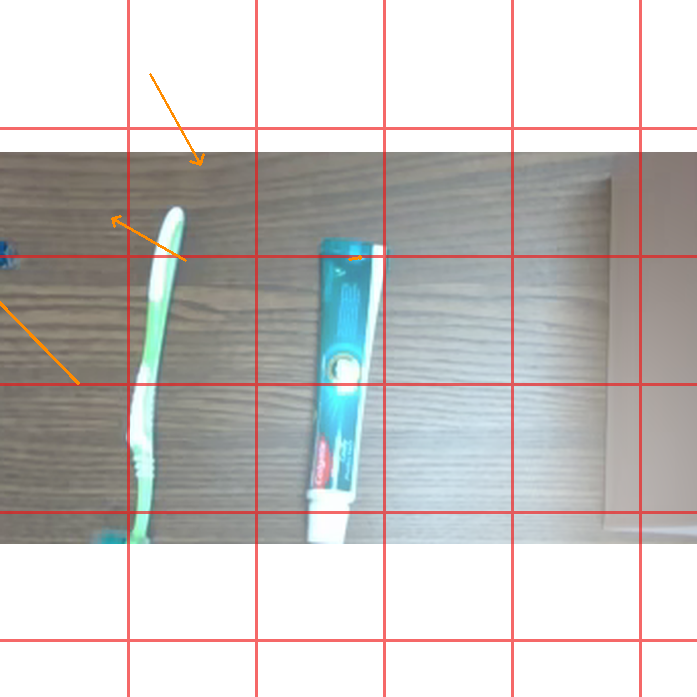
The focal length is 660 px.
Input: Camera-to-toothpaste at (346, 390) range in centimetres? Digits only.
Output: 29.6
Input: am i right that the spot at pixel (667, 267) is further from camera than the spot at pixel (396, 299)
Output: no
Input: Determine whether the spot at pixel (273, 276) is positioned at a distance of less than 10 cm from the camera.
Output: no
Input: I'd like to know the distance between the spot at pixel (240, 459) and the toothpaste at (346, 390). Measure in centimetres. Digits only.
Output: 5.9
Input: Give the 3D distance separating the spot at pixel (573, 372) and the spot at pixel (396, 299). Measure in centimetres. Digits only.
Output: 9.4
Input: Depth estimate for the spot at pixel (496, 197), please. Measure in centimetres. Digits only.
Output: 34.2
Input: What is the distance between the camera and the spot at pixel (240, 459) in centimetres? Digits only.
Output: 30.4
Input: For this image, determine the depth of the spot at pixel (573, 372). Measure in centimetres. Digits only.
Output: 31.6
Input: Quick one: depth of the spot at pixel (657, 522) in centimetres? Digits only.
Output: 24.7
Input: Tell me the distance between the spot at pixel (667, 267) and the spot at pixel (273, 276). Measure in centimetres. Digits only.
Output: 17.8
